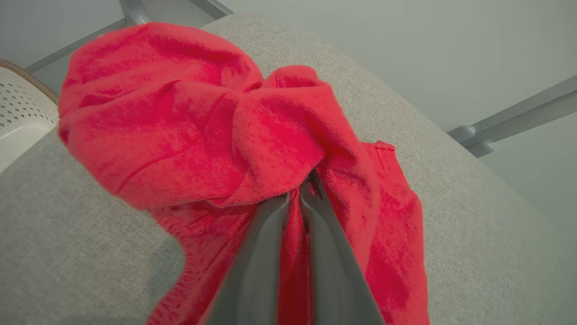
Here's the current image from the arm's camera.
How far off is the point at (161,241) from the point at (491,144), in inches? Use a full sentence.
The distance of the point at (491,144) from the point at (161,241) is about 27.8 inches.
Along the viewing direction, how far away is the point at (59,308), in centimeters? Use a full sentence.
The point at (59,308) lies at roughly 10.9 centimeters from the camera.
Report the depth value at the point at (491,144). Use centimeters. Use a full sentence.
The depth of the point at (491,144) is 52.7 centimeters.
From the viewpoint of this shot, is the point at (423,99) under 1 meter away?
yes
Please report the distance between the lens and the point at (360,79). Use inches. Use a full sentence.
The estimated depth of the point at (360,79) from the camera is 10.6 inches.
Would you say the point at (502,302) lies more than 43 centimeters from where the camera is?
no
